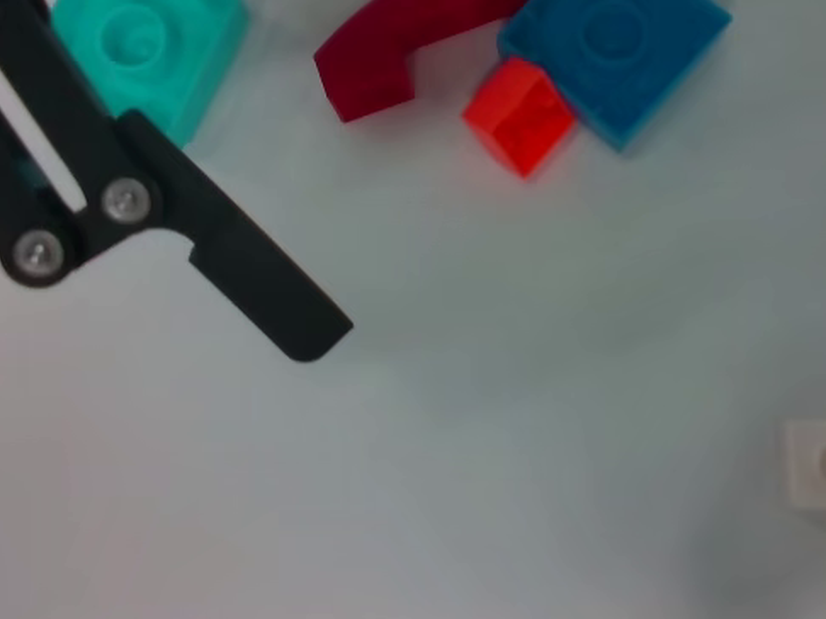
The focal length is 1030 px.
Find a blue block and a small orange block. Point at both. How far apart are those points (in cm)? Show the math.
Blue block: pixel (616, 31), depth: about 19.7 cm
Small orange block: pixel (517, 114), depth: about 19.3 cm
Offset across the image: about 2.5 cm
Depth offset = 19.7 - 19.3 = 0.4 cm
Straight-line distance = sqrt(offset across the image^2 + depth offset^2) = sqrt(2.5^2 + 0.4^2) = 2.5 cm
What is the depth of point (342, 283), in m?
0.201
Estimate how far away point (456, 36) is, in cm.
20.7
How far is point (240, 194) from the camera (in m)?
0.204
